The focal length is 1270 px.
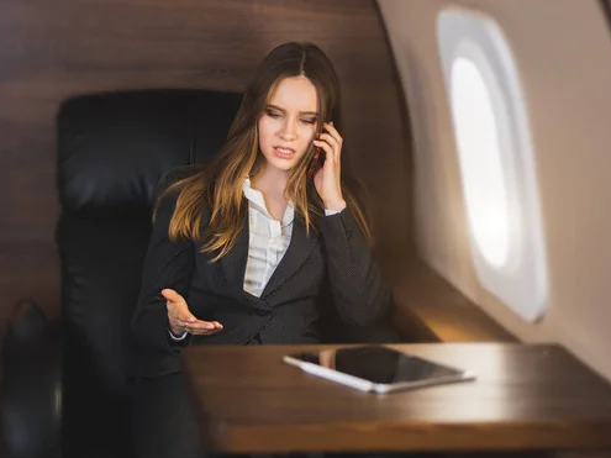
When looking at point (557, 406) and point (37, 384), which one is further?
point (37, 384)

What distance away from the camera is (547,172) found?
92.4 inches

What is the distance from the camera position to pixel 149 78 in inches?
131

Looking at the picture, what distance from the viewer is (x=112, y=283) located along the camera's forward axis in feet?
9.50

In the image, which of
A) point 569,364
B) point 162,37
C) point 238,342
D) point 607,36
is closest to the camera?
point 607,36

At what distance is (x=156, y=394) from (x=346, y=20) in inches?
47.2

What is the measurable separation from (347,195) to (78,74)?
87cm

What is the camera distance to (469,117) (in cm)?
275

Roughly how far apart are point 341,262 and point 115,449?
63 centimetres

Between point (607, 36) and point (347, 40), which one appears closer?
point (607, 36)

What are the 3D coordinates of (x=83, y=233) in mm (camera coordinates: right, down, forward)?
(-516, 11, 2954)

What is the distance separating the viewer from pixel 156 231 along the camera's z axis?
2.80 m

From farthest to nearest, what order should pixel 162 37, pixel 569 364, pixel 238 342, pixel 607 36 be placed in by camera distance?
pixel 162 37
pixel 238 342
pixel 569 364
pixel 607 36

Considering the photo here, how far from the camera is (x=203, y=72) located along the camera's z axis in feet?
11.0

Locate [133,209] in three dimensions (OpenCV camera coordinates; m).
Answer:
(-0.41, -0.05, 3.02)

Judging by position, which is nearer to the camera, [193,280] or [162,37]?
[193,280]

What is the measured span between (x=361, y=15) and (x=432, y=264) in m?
0.69

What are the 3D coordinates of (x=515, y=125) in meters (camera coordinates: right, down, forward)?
(0.40, -0.20, 2.44)

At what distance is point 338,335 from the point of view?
9.71 feet

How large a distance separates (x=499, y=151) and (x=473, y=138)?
7.6 inches

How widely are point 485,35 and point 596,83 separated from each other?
0.51 metres

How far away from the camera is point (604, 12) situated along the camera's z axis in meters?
1.82

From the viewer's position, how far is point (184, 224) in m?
2.74
